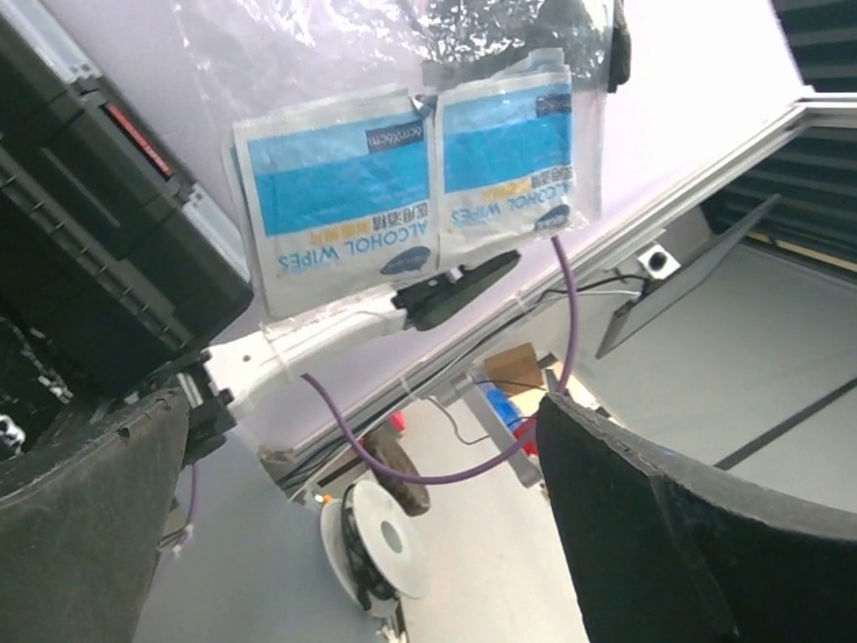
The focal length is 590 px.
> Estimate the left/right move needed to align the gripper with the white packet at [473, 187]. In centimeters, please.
Right by 3.0 centimeters.
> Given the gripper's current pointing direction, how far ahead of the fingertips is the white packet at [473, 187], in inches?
1.9 inches.
